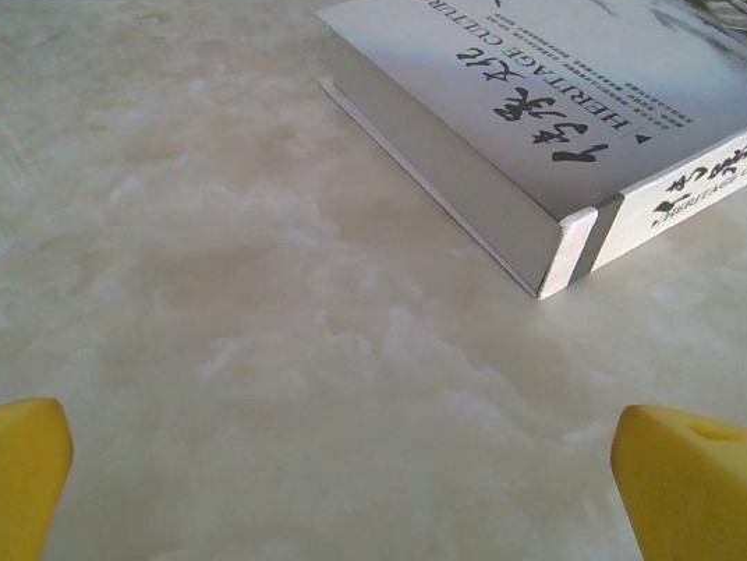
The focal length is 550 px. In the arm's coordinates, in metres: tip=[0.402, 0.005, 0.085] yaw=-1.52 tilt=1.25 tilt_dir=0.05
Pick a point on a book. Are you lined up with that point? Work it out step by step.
Book: pixel (567, 101)
Going straight down, the gripper lands at: (344, 555)
Error right in the picture ≈ 0.088 m
Error up in the picture ≈ 0.144 m
Picture right, in the arm's axes = (cos(yaw), sin(yaw)) = (cos(-1.52), sin(-1.52)) = (0.051, -0.999)
Picture up, in the arm's axes = (-sin(yaw), cos(yaw)) = (0.999, 0.051)
Move = error right × picture right + error up × picture up = 0.088 × (0.051, -0.999) + 0.144 × (0.999, 0.051) = (0.148, -0.081) m
Target = tip + move = (0.402, 0.005) + (0.148, -0.081) = (0.550, -0.076) m
Distance to move = √(0.148² + (-0.081)²) = 0.169 m
Lined up (within 0.02 m)? 0.169 ≥ 0.02, so no
